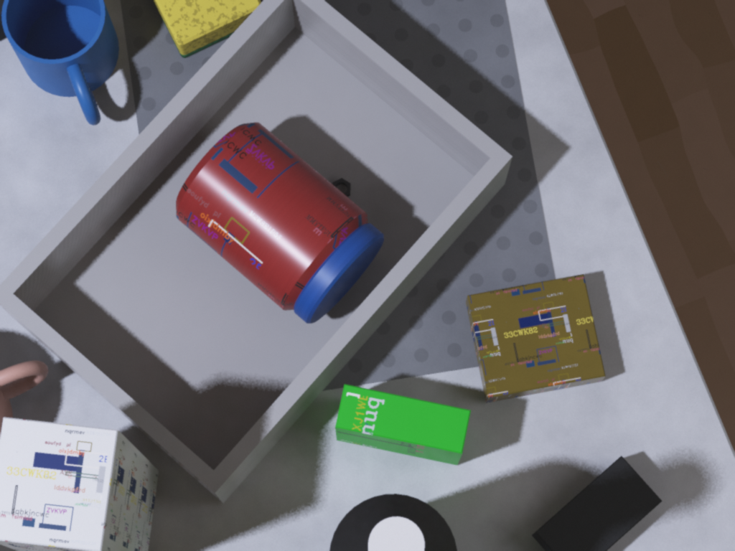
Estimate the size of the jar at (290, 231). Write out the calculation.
Physical size ≈ 13.7 cm
Edges: (203, 157), (352, 285)
Apparent size = √((352 - 203)² + (285 - 157)²) = 196 px
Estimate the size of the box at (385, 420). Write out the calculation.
Physical size ≈ 8.4 cm
Edges: (339, 411), (464, 438)
Apparent size = √((464 - 339)² + (438 - 411)²) = 128 px
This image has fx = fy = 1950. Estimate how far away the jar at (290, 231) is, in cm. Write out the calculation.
Depth = focal length × physical size / apparent size = 1950 × 13.7 / 196 = 136.3 cm
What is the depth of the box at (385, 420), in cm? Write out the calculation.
Depth = focal length × physical size / apparent size = 1950 × 8.4 / 128 = 128.0 cm
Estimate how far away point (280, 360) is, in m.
1.355
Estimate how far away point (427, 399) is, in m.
1.353
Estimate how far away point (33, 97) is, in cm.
139.7
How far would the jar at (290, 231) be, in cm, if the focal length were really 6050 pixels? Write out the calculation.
Depth = focal length × physical size / apparent size = 6050 × 13.7 / 196 = 422.9 cm
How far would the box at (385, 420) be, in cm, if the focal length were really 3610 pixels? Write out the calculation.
Depth = focal length × physical size / apparent size = 3610 × 8.4 / 128 = 236.9 cm
